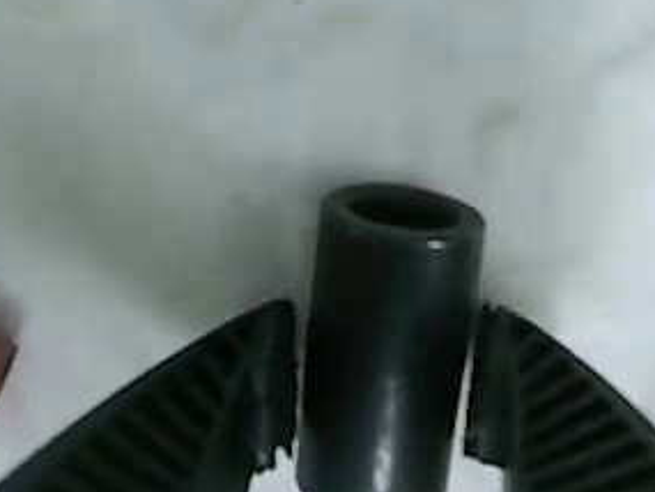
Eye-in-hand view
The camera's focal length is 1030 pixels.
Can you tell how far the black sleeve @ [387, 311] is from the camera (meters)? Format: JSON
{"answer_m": 0.108}
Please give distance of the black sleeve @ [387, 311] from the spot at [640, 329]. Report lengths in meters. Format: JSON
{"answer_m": 0.035}
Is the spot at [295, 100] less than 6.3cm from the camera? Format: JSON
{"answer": false}
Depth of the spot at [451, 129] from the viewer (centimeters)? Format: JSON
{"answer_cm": 11.4}
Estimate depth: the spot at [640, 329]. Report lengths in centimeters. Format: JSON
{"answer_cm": 12.4}
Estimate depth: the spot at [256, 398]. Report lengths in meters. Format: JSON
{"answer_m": 0.115}
